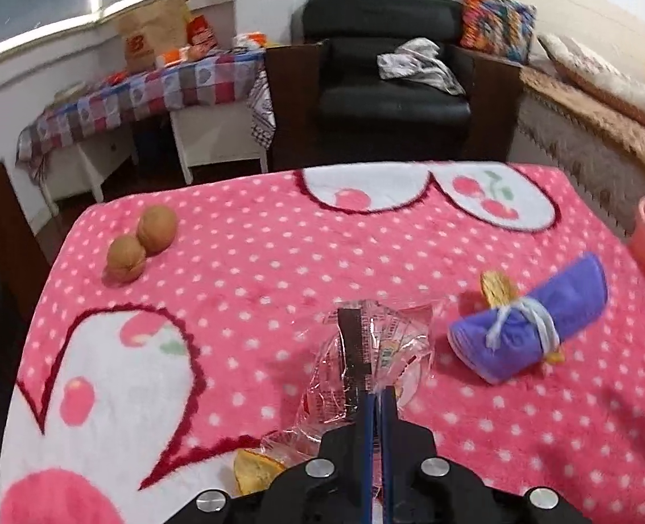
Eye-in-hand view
Q: Is the purple cloth at pixel (533,321) nearer the camera than the black armchair at pixel (391,88), or is it the reverse? Answer in a sentence.
A: Comparing how far the purple cloth at pixel (533,321) and the black armchair at pixel (391,88) are from the camera, the nearer is the purple cloth.
Q: Check if the covered side table at pixel (147,99) is closer to camera than the pink dotted table at pixel (272,270). Reply YES or NO.
A: NO
Q: Estimate the distance between the camera and the surface at (461,48). In mm, please. Answer in a sentence.
A: The camera's distance to the surface at (461,48) comes out to 1263 mm.
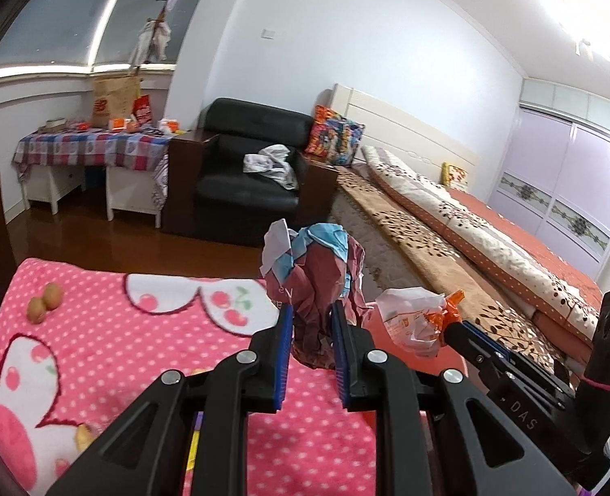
Q: Is the pink dotted blanket at pixel (128,343) nearer the camera than the black armchair at pixel (250,172), or is it the reverse? Answer in a sentence.
A: Comparing how far the pink dotted blanket at pixel (128,343) and the black armchair at pixel (250,172) are from the camera, the nearer is the pink dotted blanket.
Q: Check if the surface at (235,225) is closer to camera than the surface at (280,354). Reply YES or NO.
A: NO
Q: Estimate the distance between the camera and the surface at (501,305). In mm, please. Answer in a sentence.
A: The camera's distance to the surface at (501,305) comes out to 550 mm.
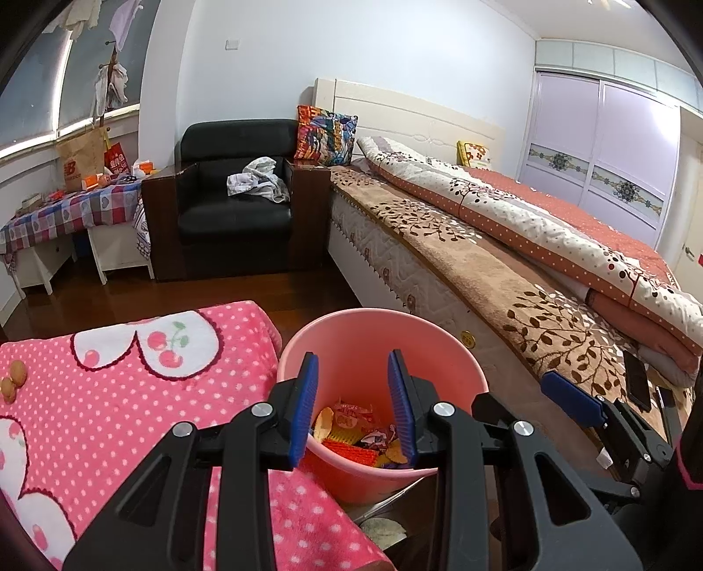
Q: Is the surface at (283,236) nearer the camera than the surface at (493,352), or is it the reverse? Answer in a sentence.
A: Comparing how far the surface at (283,236) and the surface at (493,352) are from the camera, the nearer is the surface at (493,352).
Q: Check if the pink bucket at pixel (352,338) is closer to camera than the bed at pixel (483,264). Reply YES or NO.
A: YES
Q: Estimate the distance between the camera and the surface at (457,169). In mm, please. Answer in a sentence.
A: The camera's distance to the surface at (457,169) comes out to 1617 mm.
